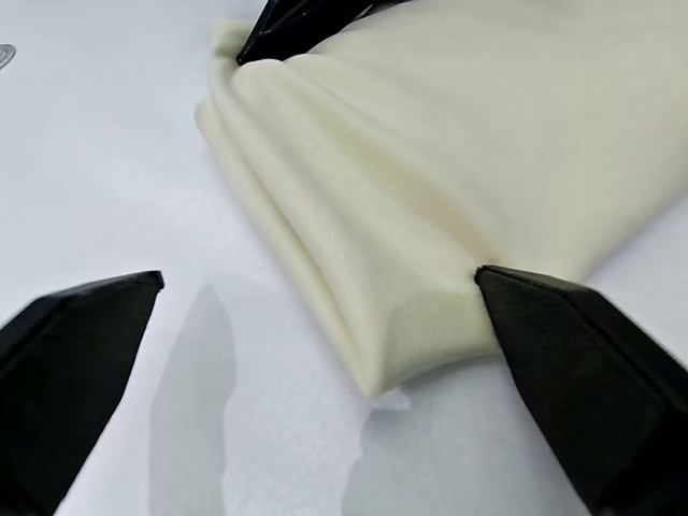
In terms of depth, which comes first from the camera: the surface at (x=483, y=209) or the surface at (x=348, y=358)? Answer: The surface at (x=348, y=358)
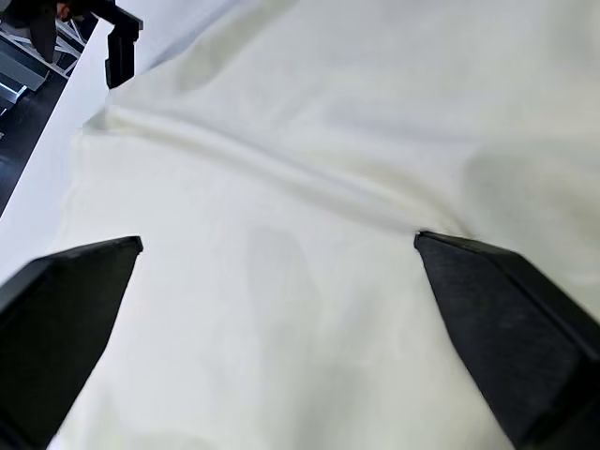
In terms of depth, which comes first from the camera: the surface at (x=58, y=263) or the surface at (x=252, y=319)? Answer: The surface at (x=58, y=263)
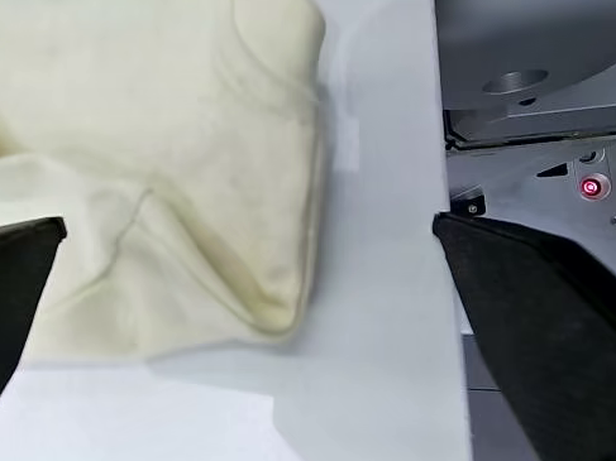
In terms of depth, which comes first from the camera: the surface at (x=297, y=350) or the surface at (x=526, y=307)? Answer: The surface at (x=526, y=307)
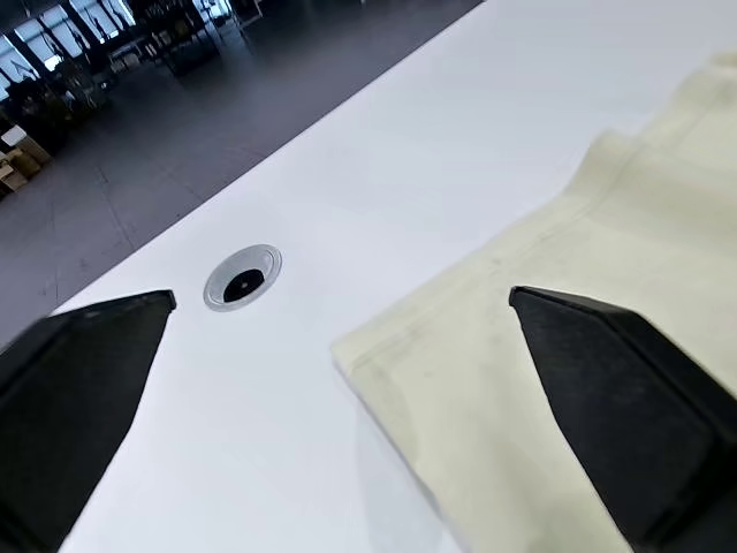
In terms of depth, which comes first from the camera: the surface at (x=192, y=354) or the surface at (x=447, y=363)? Answer: The surface at (x=447, y=363)
